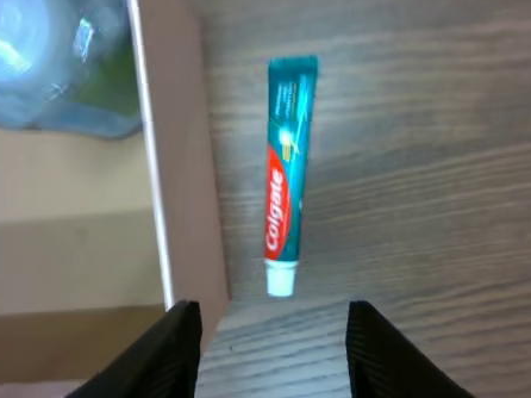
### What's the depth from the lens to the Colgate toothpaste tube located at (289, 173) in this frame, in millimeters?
Depth: 242 mm.

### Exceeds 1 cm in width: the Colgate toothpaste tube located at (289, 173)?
Yes.

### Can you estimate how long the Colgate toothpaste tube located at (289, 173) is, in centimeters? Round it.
Probably 15 cm.

